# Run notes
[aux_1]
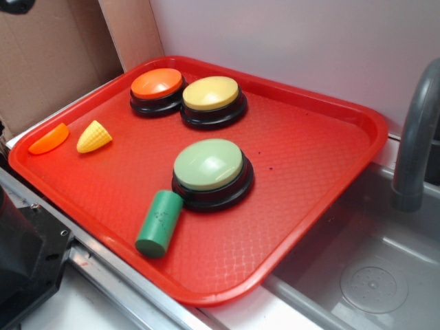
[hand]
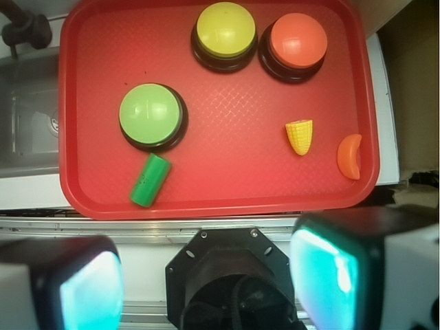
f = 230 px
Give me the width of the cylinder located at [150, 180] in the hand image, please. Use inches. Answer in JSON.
{"answer_in": 1.1}
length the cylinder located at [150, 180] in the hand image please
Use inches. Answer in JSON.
{"answer_in": 2.4}
